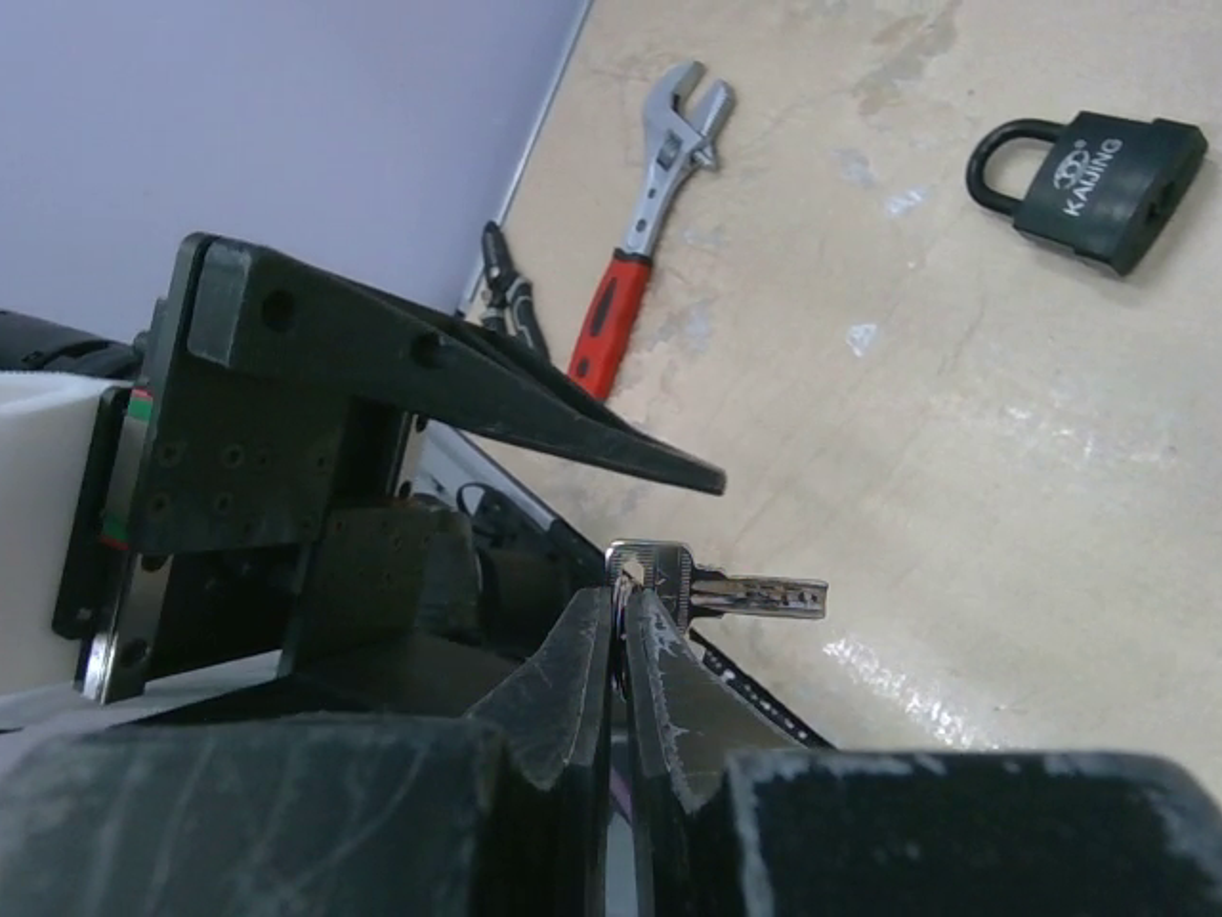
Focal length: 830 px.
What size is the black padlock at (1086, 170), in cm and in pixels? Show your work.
Real size ≈ 8.5 cm
Opposite edges: (994, 131), (1175, 208)
Size in the image = √((1175 − 994)² + (208 − 131)²) = 197 px
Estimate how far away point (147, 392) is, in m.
0.149
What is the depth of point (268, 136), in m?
0.579
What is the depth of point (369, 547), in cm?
20.7
